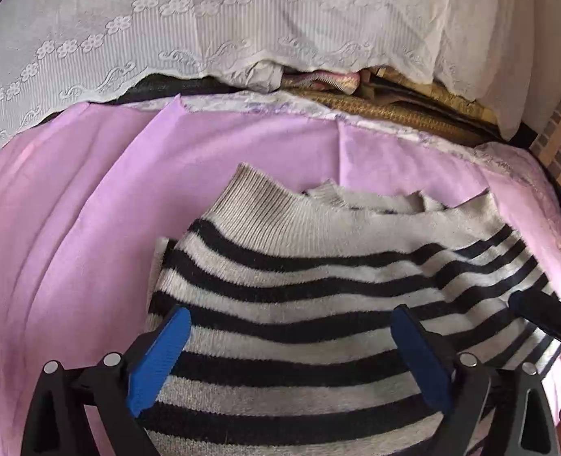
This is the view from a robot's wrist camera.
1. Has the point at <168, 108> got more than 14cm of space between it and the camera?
Yes.
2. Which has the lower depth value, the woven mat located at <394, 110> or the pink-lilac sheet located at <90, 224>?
The pink-lilac sheet is nearer the lens.
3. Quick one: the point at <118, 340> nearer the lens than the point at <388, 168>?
Yes.
